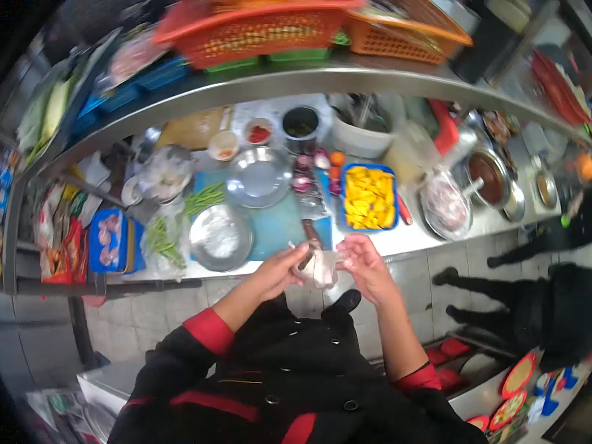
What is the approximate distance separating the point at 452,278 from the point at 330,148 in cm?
133.9

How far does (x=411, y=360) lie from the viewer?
0.346 metres

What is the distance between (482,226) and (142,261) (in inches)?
49.14

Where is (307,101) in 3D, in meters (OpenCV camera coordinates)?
(0.036, -0.439, 0.746)

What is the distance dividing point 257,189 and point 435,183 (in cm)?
54.9

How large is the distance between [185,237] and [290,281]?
42.3 cm

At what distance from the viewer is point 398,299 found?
1.250 feet

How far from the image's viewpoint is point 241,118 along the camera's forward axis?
766 millimetres

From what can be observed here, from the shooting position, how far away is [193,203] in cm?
69.6

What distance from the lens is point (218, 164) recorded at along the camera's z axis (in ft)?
2.437

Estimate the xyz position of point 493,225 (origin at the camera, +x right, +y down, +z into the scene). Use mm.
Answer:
(794, 12, 664)

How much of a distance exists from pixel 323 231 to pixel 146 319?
5.664ft

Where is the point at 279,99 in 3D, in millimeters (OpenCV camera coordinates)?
(-71, -460, 775)

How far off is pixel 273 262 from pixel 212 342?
199 millimetres

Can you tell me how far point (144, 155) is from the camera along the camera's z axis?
787mm

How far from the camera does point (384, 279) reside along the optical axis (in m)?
0.393

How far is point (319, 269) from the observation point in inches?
15.94

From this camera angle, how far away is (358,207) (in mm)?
664
